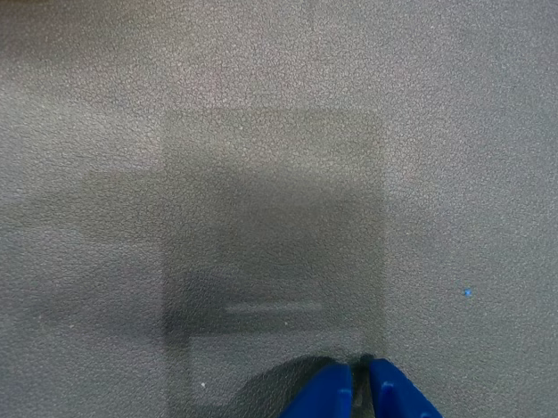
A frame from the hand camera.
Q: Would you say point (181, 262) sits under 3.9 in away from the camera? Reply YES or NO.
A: YES
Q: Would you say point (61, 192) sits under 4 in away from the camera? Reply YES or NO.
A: YES
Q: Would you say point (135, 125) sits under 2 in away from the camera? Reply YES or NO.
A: NO
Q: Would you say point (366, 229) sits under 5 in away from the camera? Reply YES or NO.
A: YES
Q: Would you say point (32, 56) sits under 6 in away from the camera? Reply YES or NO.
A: YES
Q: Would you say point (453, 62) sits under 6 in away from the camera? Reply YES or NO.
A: YES
